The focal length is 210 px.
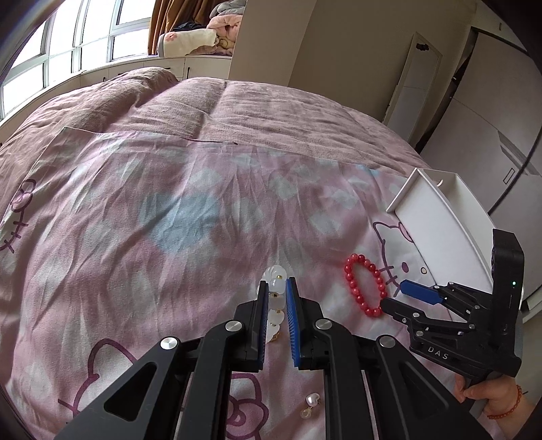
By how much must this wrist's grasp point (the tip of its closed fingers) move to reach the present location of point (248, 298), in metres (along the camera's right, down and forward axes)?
(-0.021, 0.022, 0.044)

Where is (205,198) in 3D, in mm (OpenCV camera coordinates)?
(-75, -39, 220)

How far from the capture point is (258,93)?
54.4 centimetres

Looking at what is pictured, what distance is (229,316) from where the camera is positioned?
0.524ft

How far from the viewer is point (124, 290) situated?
0.134 m

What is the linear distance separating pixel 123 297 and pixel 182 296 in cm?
5.2

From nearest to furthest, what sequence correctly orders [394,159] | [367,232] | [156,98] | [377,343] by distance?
1. [377,343]
2. [367,232]
3. [156,98]
4. [394,159]

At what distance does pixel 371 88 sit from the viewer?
3.770 feet

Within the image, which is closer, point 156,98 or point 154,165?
point 154,165

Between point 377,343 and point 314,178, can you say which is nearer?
point 377,343

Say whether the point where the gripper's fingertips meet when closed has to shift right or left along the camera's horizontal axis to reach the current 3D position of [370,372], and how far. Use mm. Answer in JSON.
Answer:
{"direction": "right", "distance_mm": 38}

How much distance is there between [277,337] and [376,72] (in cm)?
172.0

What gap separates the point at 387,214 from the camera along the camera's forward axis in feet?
1.036

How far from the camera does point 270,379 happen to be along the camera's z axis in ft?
0.463

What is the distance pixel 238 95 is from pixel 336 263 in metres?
0.538

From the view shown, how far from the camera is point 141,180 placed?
0.201m

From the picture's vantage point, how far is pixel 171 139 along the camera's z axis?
0.872 feet

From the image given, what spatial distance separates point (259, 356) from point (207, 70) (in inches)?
67.30

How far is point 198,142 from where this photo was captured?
11.27 inches

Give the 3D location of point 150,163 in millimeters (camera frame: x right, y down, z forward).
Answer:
(-155, -88, 220)

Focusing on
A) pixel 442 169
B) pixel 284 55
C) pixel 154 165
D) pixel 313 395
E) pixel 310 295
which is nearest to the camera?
pixel 313 395

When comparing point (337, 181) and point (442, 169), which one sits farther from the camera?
point (442, 169)

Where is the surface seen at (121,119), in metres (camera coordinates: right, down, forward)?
(-0.305, -0.230, 0.286)

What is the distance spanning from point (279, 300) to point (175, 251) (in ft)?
0.342

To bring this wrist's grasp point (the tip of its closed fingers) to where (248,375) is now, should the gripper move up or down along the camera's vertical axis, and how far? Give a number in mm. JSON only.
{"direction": "down", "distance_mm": 78}

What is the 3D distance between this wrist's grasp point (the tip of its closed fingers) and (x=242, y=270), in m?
0.063

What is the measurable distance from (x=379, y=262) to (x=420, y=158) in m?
0.564
